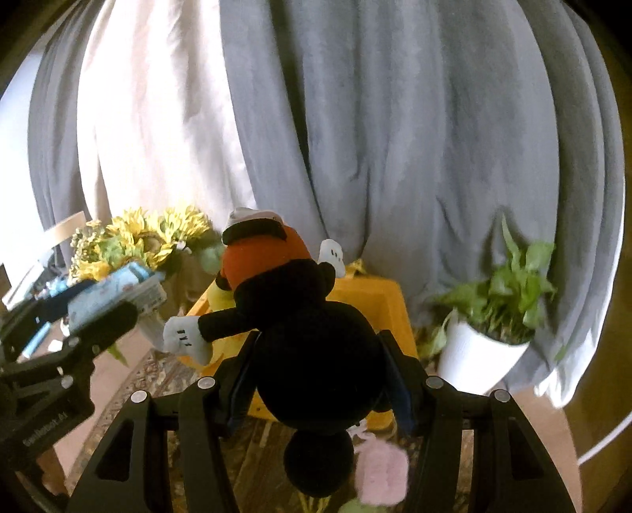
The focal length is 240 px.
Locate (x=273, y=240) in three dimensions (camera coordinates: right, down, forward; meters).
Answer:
(-0.021, -0.013, 0.108)

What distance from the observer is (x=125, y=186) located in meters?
0.37

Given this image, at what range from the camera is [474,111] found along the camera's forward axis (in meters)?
0.24

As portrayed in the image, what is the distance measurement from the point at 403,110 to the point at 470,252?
0.26 meters

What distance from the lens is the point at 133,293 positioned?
110 mm

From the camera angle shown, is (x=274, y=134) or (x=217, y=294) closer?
(x=217, y=294)

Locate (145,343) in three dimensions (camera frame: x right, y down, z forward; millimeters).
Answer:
(-376, 157, 406)

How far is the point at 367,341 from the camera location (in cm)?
10.0

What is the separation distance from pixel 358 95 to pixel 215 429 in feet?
1.27

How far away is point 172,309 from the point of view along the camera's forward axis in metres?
0.36

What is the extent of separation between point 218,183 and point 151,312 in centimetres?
33.0

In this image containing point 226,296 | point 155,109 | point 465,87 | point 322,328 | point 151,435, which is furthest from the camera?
point 155,109

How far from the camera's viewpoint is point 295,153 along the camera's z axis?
313 millimetres

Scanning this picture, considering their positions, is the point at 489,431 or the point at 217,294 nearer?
the point at 489,431

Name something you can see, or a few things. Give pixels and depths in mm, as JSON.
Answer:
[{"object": "black plush toy", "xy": [312, 347], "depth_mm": 93}, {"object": "yellow bin", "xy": [379, 300], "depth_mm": 384}]

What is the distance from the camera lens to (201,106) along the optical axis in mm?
324

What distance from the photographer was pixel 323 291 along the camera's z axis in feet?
0.38

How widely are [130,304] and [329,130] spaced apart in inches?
12.28
